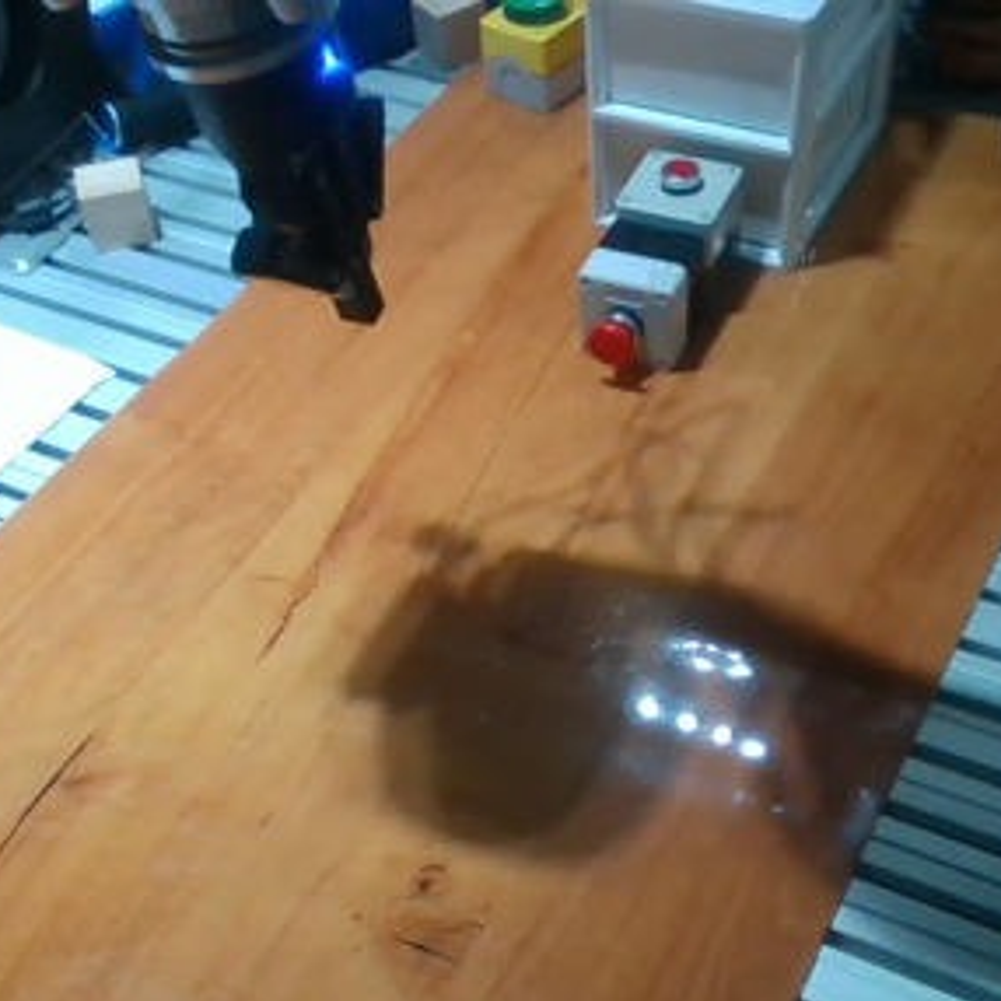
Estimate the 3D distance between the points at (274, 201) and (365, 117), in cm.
9.0
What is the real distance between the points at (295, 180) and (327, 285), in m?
0.057
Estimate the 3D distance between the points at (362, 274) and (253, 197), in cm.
9.6
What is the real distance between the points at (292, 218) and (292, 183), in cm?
1.6
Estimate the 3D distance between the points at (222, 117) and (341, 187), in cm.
8.8
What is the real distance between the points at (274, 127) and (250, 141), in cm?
1.4
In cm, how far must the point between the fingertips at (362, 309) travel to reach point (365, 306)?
2.1
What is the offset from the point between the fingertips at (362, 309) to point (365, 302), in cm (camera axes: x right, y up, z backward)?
0.4, -0.1, 2.1
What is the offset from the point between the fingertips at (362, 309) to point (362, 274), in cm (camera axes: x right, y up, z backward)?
0.2, 1.4, 1.8
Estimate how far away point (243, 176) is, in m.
0.735
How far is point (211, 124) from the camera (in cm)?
71.6
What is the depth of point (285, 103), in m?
0.703
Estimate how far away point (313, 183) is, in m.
0.751
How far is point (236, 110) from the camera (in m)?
0.703
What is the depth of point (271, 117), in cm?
70.6
